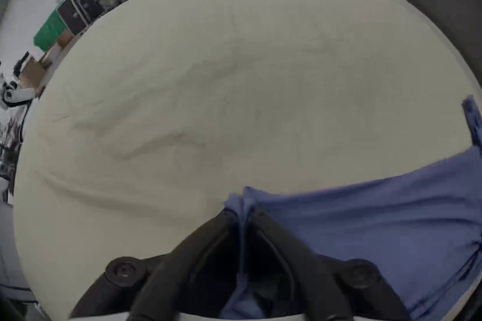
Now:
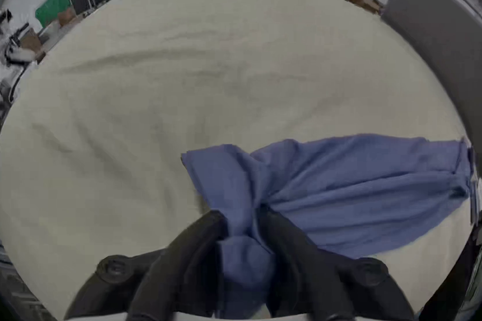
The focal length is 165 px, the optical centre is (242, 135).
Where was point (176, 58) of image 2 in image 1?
[142, 222]
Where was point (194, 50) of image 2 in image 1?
[164, 201]
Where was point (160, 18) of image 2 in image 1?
[119, 78]
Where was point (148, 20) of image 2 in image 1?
[105, 83]
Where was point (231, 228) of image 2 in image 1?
moved
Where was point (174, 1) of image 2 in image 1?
[144, 27]
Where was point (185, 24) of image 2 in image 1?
[148, 98]
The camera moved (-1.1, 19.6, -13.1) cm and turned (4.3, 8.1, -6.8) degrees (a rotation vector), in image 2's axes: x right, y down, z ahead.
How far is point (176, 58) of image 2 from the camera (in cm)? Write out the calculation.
Same point in image 1: (142, 222)
Lens distortion: too large to triangulate
Depth: about 22.8 cm
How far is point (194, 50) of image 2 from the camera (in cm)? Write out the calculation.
Same point in image 1: (164, 201)
Lens distortion: too large to triangulate
Depth: about 24.0 cm
